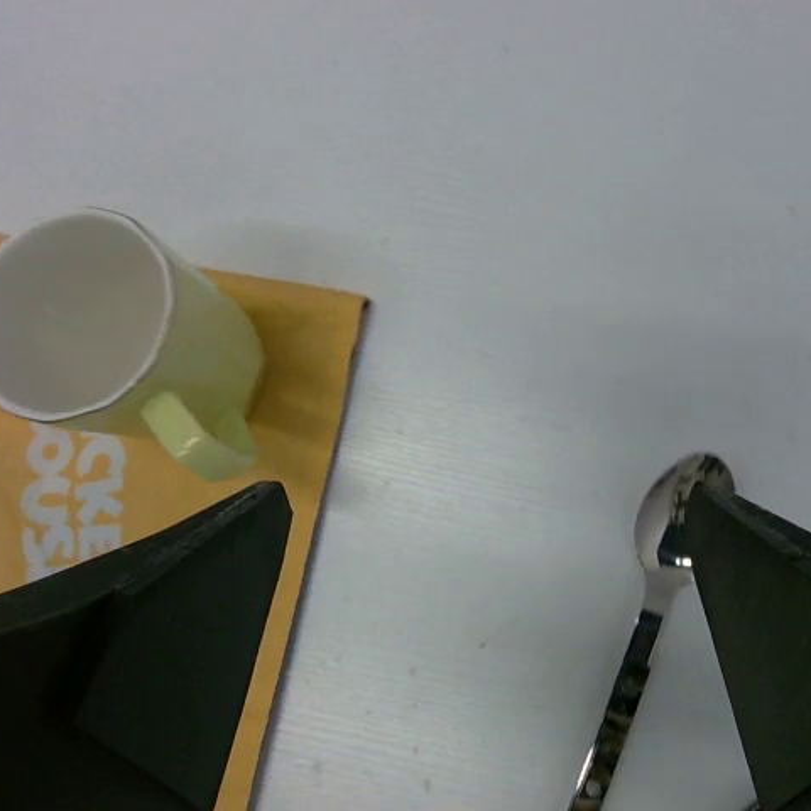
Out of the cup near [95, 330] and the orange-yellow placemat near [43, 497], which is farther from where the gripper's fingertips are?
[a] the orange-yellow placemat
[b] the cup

a

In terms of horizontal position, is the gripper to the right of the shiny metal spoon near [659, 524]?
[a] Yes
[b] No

b

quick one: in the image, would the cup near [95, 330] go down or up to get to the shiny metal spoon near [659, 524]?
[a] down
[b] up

a

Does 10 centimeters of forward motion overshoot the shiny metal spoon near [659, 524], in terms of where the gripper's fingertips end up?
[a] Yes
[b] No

a

